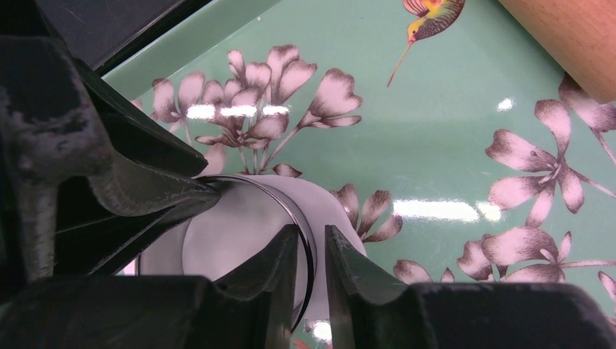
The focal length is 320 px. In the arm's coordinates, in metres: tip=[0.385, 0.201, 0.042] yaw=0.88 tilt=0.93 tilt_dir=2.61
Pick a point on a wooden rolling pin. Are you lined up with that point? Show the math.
Wooden rolling pin: at (569, 25)
Where the gripper would land if lowered straight down: (315, 232)
Gap right in the image: about 0.111 m
Gap up in the image: about 0.088 m
Image right, in the arm's axes = (cos(yaw), sin(yaw)) = (cos(0.88), sin(0.88)) = (0.637, 0.771)
Image up, in the arm's axes = (-sin(yaw), cos(yaw)) = (-0.771, 0.637)
Move = gap right * image right + gap up * image up = 0.111 * (0.637, 0.771) + 0.088 * (-0.771, 0.637) = (0.003, 0.142) m
New position = tip + move = (0.385, 0.201) + (0.003, 0.142) = (0.388, 0.343) m
Distance to move = sqrt(0.003^2 + 0.142^2) = 0.142 m
Lined up (within 0.02 m)? 0.142 >= 0.02, so no
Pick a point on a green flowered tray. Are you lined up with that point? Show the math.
Green flowered tray: at (460, 158)
Where the gripper would land if lowered straight down: (315, 232)
Gap right in the image: about 0.074 m
Gap up in the image: about 0.038 m
Image right, in the arm's axes = (cos(yaw), sin(yaw)) = (cos(0.88), sin(0.88)) = (0.637, 0.771)
Image up, in the arm's axes = (-sin(yaw), cos(yaw)) = (-0.771, 0.637)
Move = gap right * image right + gap up * image up = 0.074 * (0.637, 0.771) + 0.038 * (-0.771, 0.637) = (0.018, 0.081) m
New position = tip + move = (0.385, 0.201) + (0.018, 0.081) = (0.403, 0.282) m
Distance to move = sqrt(0.018^2 + 0.081^2) = 0.083 m
Lined up (within 0.02 m)? 0.083 >= 0.02, so no
